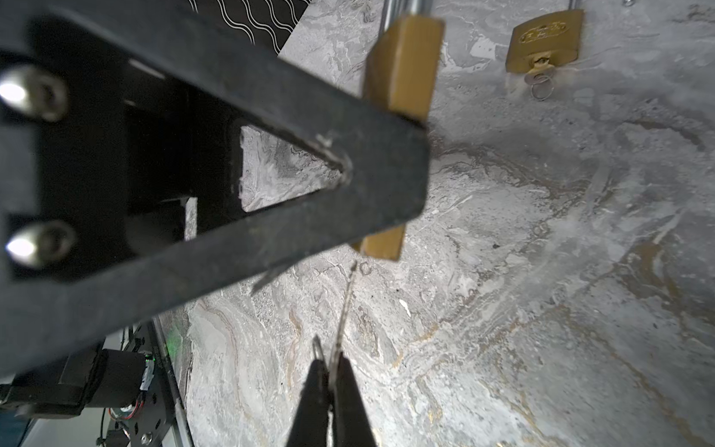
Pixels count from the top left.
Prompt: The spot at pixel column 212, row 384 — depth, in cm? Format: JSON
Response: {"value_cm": 32}

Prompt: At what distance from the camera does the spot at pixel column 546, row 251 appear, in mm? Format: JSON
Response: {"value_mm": 201}

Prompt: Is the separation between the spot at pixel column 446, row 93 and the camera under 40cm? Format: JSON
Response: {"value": true}

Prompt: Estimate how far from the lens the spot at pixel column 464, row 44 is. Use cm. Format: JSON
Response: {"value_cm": 31}

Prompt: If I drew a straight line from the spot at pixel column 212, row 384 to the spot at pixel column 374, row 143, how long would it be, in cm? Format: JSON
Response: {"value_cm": 37}

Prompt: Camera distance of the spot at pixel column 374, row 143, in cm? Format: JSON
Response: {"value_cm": 5}

